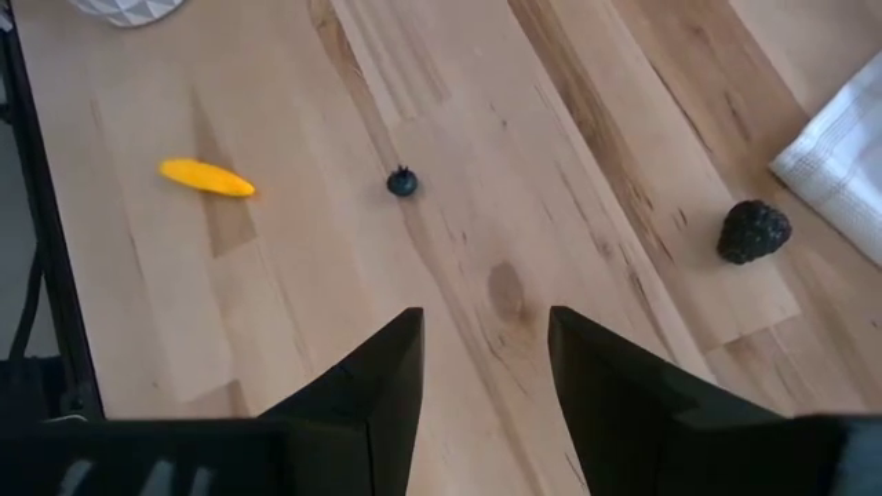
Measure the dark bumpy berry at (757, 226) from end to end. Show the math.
True span ≈ 2.6 cm
Edges: (735, 263), (770, 206)
Apparent span = √((770 − 735)² + (263 − 206)²) = 67 px
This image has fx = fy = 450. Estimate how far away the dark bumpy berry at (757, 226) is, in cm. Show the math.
Depth = focal length × true span ÷ apparent span = 450 × 2.6 ÷ 67 = 17.5 cm
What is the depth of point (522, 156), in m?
0.22
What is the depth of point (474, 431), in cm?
20.8
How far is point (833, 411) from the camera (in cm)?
17.7
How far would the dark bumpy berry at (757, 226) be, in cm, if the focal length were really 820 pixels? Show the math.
Depth = focal length × true span ÷ apparent span = 820 × 2.6 ÷ 67 = 31.8 cm
